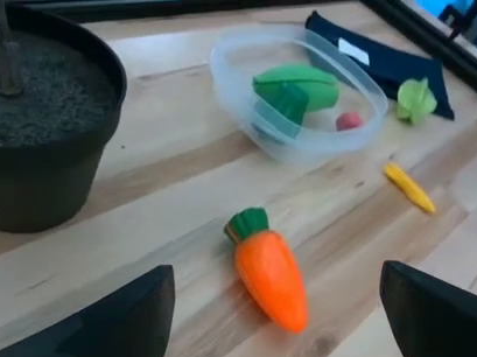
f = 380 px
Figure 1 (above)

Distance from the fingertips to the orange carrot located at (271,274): 14.5 cm.
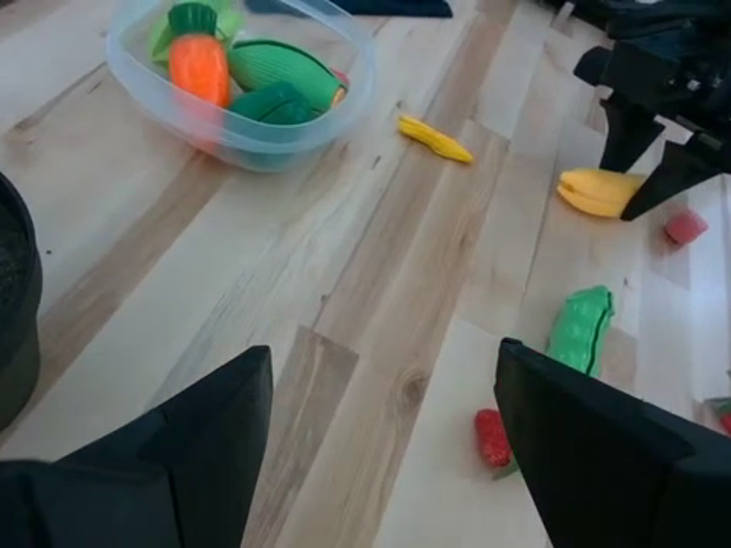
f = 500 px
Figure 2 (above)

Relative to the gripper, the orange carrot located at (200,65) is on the left.
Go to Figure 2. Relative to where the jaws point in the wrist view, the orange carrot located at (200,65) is 7.8 cm up.
